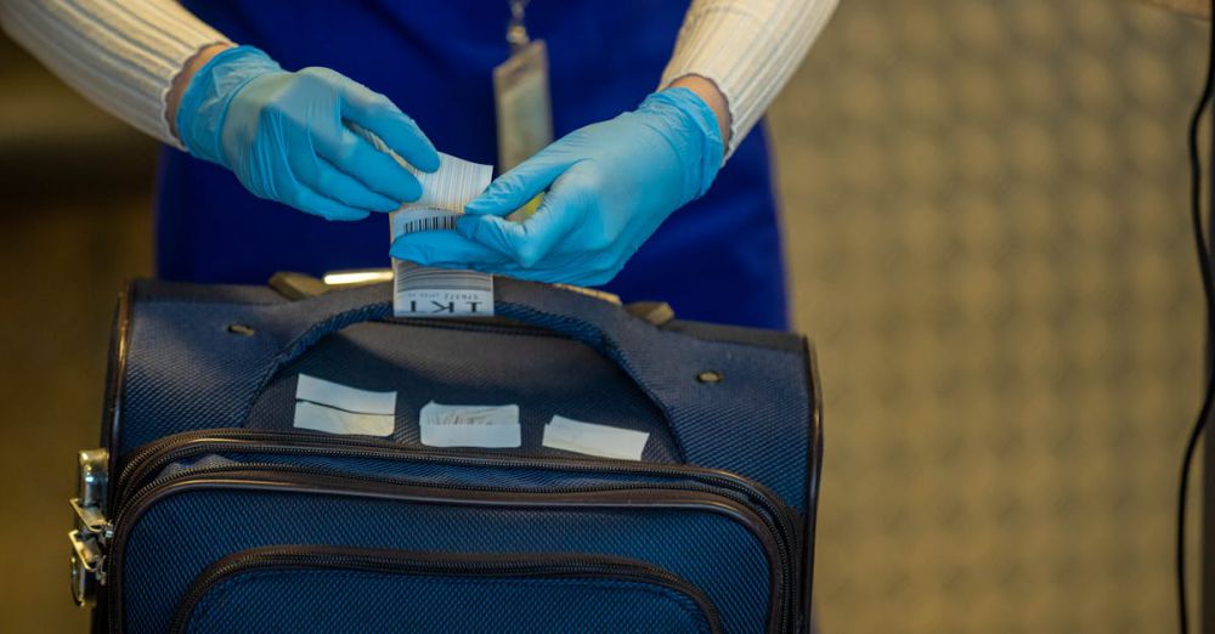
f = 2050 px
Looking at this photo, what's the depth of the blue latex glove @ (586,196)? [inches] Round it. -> 42 inches
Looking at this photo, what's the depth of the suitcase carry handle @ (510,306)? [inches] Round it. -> 44 inches
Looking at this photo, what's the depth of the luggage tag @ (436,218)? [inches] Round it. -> 41 inches
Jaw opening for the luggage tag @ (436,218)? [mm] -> 56 millimeters
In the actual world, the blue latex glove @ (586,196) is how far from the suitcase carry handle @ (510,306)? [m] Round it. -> 0.08 meters
